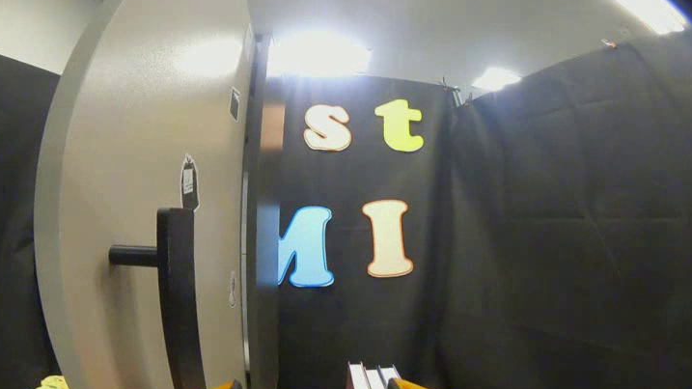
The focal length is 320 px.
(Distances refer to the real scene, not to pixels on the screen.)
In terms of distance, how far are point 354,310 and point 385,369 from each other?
1.550ft

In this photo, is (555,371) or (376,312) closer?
(555,371)

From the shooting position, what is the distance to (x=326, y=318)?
0.98m

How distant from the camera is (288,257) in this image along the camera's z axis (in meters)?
1.03

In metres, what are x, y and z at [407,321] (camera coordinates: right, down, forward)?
(0.224, 0.498, 1.002)

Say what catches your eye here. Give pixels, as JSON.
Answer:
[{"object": "cabinet door", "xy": [138, 210]}, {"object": "black bar handle", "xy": [179, 307]}]

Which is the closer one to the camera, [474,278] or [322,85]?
[474,278]

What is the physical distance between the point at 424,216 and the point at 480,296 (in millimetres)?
379

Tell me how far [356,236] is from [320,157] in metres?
0.34

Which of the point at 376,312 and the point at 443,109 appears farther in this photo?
the point at 443,109

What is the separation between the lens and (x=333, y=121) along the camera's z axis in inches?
46.54

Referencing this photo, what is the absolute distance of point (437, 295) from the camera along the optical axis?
3.431 ft

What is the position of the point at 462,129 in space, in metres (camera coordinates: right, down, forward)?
(0.464, -0.312, 1.194)

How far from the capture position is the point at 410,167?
1167mm

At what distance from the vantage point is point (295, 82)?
1.21 metres

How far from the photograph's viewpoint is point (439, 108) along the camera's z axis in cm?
126.9

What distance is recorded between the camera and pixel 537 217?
31.92 inches

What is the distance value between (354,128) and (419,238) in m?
0.52
